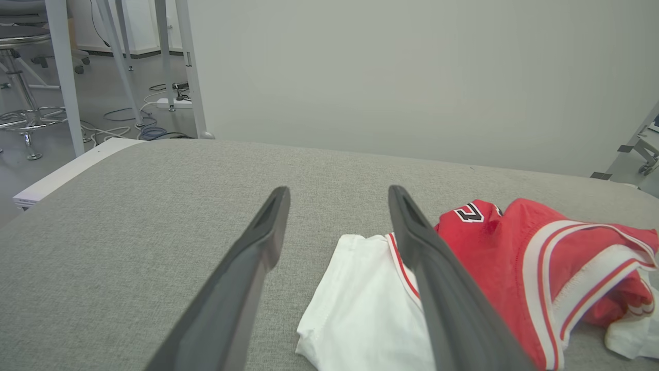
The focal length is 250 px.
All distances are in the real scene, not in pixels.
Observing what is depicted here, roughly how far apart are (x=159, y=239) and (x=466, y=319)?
0.900 feet

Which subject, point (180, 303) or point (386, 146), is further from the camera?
point (386, 146)

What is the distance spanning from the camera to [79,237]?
239 mm

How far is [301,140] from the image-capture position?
2.319ft

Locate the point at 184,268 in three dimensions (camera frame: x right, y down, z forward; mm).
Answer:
(-127, 81, 220)

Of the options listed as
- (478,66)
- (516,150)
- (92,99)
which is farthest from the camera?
(92,99)

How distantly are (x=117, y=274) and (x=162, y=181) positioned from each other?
0.142 metres

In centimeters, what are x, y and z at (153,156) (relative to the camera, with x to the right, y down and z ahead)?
(-26.8, -3.1, 38.2)

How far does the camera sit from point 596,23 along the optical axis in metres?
0.494

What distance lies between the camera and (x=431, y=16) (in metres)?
0.522

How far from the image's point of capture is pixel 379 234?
0.902 ft

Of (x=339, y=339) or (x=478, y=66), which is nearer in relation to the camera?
(x=339, y=339)

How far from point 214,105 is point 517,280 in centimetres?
71.6

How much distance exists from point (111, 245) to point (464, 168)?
51.3 cm

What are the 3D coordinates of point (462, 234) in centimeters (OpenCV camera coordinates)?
(12.6, 5.5, 23.4)

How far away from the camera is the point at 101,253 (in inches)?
8.87

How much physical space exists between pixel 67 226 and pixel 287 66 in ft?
1.654

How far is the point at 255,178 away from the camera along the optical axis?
341mm

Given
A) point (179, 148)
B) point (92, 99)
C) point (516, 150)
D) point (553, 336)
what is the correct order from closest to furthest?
point (553, 336) → point (179, 148) → point (516, 150) → point (92, 99)

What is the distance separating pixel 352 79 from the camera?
60.7 cm

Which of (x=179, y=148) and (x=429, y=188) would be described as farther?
(x=179, y=148)

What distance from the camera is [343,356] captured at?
0.177 m

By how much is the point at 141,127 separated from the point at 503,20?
4.893 ft
